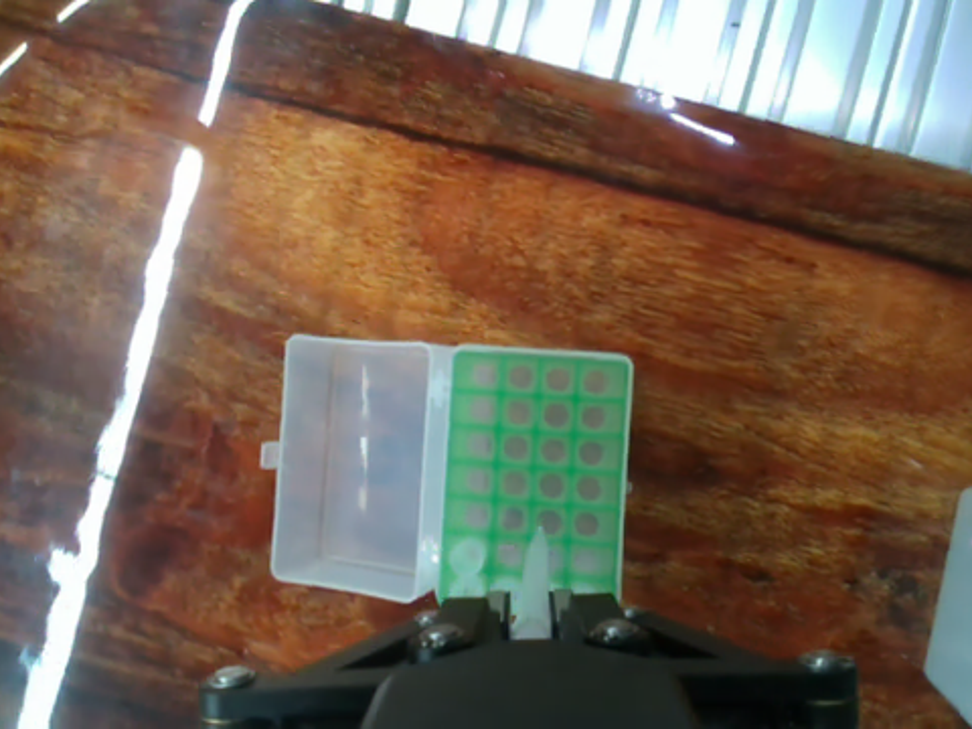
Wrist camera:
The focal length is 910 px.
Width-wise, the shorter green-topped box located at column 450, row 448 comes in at 114 millimeters.
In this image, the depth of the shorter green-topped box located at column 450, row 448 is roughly 430 millimeters.
